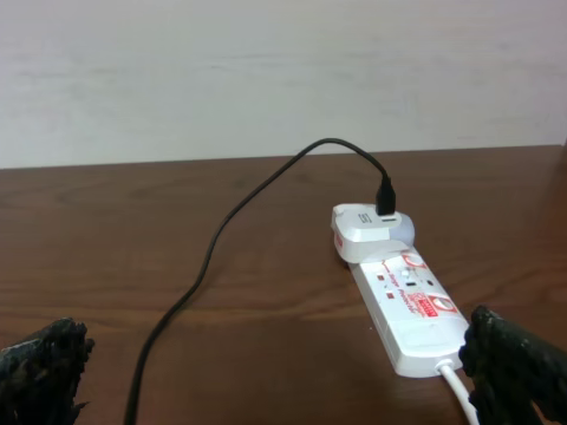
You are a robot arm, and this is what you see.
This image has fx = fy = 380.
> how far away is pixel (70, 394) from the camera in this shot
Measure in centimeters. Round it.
I'd say 8cm.
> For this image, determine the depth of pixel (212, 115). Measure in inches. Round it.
Around 23in.
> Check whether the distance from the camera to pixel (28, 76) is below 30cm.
Nope.
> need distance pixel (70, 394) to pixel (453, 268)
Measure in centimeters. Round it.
Close to 37cm.
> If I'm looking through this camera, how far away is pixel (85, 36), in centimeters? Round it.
The camera is 51cm from pixel (85, 36).
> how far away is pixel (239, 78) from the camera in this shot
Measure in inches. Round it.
Roughly 22in from the viewpoint.
